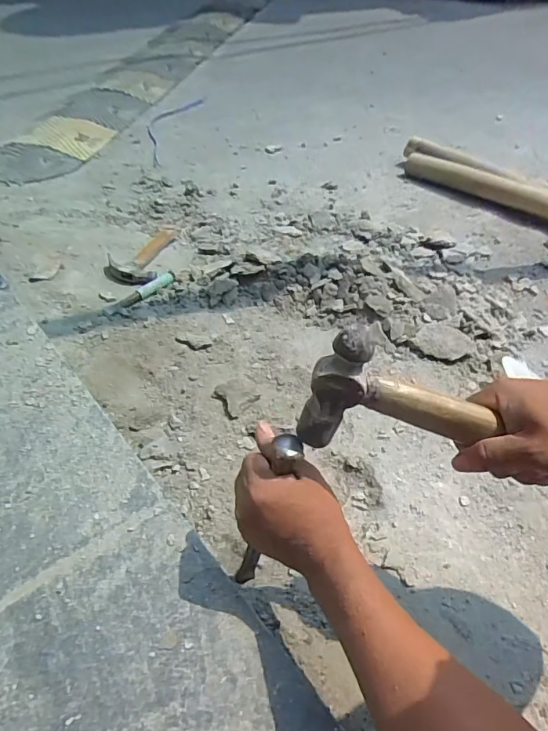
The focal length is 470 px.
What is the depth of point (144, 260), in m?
0.987
